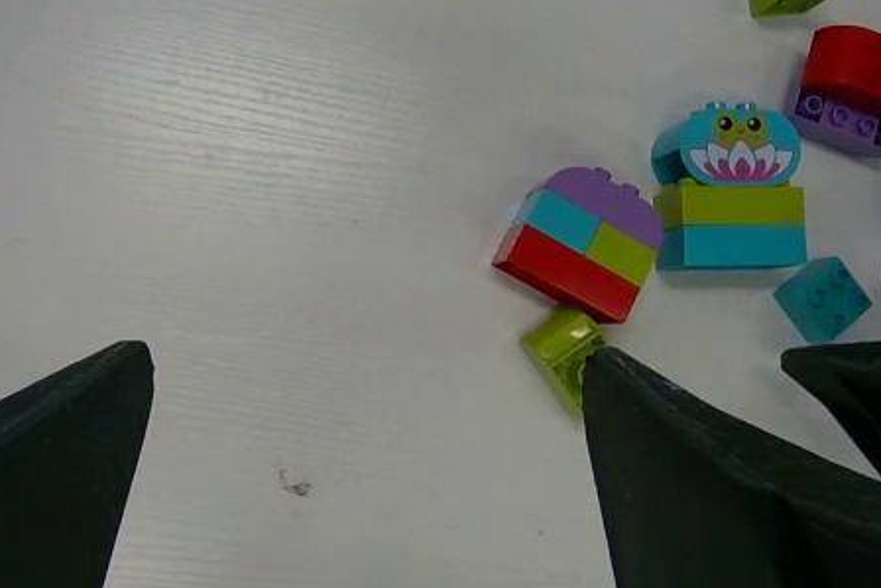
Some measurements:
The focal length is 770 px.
After flipping this image so left swaps with right, is the little teal brick at pixel [822, 299] on the right or left? left
If pixels are streamed from the bottom row upward, does the small square red plastic brick at pixel [876, 73] arrive before the purple brick at pixel [587, 187]? no
If a vertical crop line were drawn between the purple brick at pixel [587, 187] and the little teal brick at pixel [822, 299], which side, left or right, should you keep to retain the little teal brick at pixel [822, 299]? right
With y measured upward from the image's bottom edge, is the y of the purple brick at pixel [587, 187] less than the y of the little teal brick at pixel [822, 299]? no
If the wrist rolled 180 degrees so the camera is upside down, would the purple brick at pixel [587, 187] show up to the left or right of the small square red plastic brick at pixel [876, 73]? right
